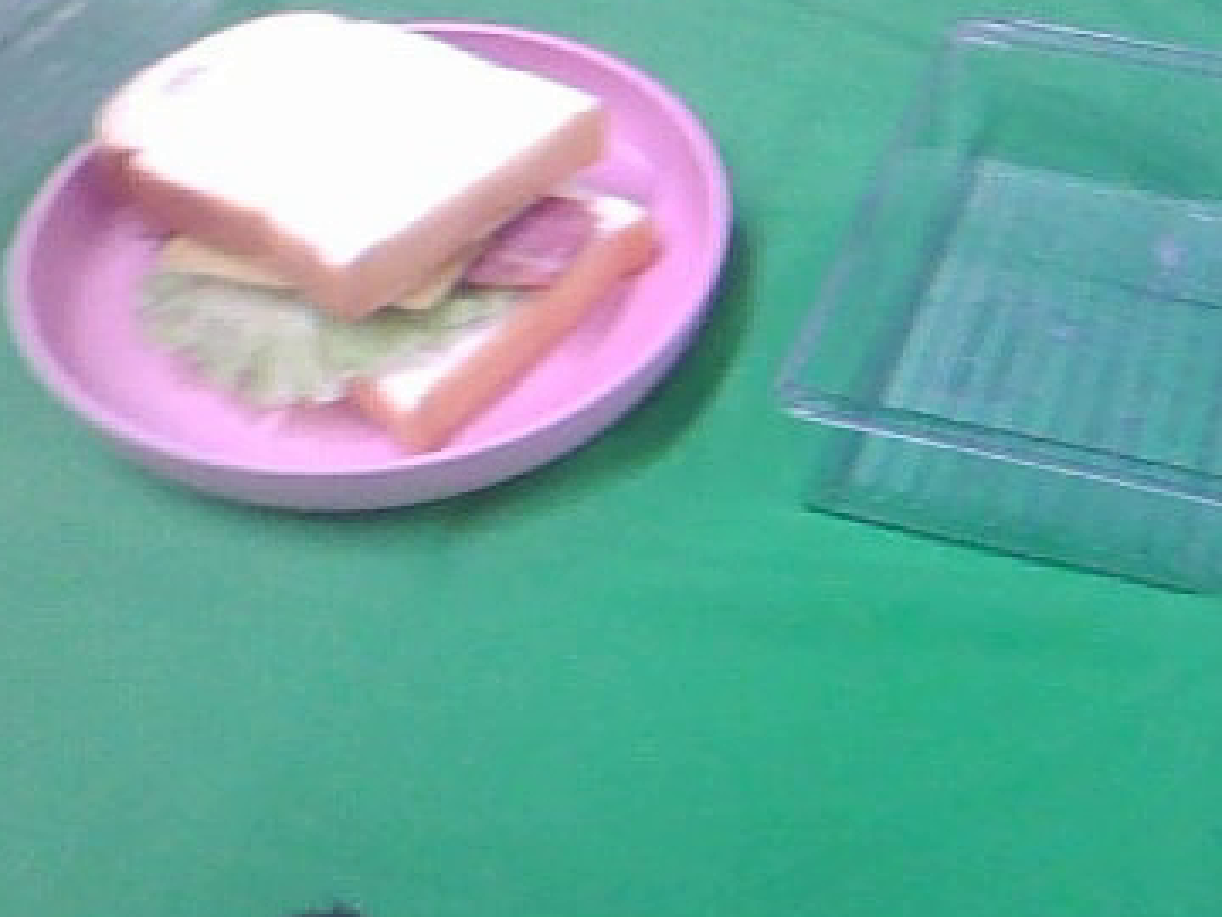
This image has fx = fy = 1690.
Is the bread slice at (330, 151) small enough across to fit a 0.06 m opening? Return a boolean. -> False
